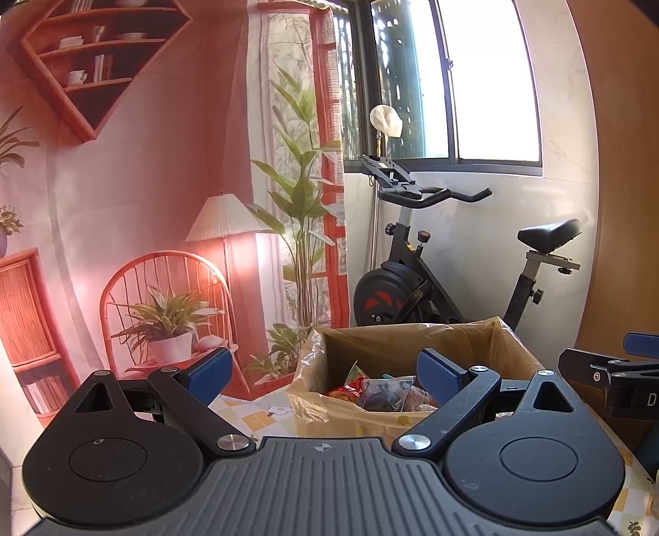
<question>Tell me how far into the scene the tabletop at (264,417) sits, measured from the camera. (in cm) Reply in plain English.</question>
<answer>Measured from the camera, the tabletop at (264,417) is 57.9 cm away.</answer>
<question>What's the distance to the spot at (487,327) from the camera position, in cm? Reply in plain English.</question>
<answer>In camera coordinates, the spot at (487,327) has a depth of 43.6 cm.</answer>
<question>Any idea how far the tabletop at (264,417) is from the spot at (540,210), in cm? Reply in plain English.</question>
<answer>The tabletop at (264,417) and the spot at (540,210) are 119.9 cm apart.</answer>
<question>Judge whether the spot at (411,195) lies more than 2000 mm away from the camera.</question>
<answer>no</answer>
